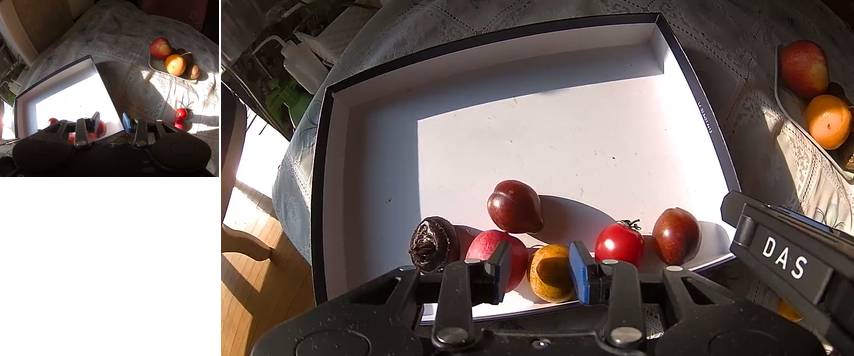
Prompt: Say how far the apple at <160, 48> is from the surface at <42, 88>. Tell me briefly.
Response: Straight-line distance, the apple at <160, 48> to the surface at <42, 88>: 38.0 centimeters.

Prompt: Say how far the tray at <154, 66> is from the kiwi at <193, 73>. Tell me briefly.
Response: Straight-line distance, the tray at <154, 66> to the kiwi at <193, 73>: 13.3 centimeters.

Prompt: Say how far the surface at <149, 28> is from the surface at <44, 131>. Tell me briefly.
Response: Straight-line distance, the surface at <149, 28> to the surface at <44, 131>: 56.3 centimeters.

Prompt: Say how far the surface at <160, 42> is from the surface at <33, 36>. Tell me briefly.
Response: Straight-line distance, the surface at <160, 42> to the surface at <33, 36>: 52.4 centimeters.

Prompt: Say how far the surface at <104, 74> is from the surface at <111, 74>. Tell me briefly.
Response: Straight-line distance, the surface at <104, 74> to the surface at <111, 74>: 2.0 centimeters.

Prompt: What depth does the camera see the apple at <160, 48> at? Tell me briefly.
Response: The depth of the apple at <160, 48> is 25.9 centimeters.

